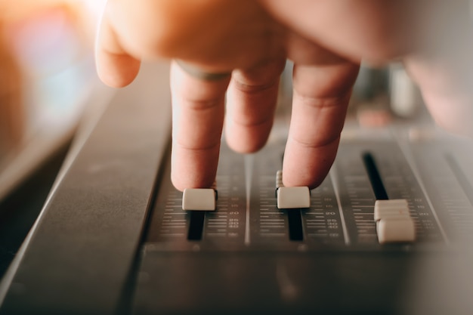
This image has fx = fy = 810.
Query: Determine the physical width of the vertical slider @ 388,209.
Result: Around 12 mm, I'd say.
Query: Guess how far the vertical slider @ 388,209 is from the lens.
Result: I'd estimate 280 mm.
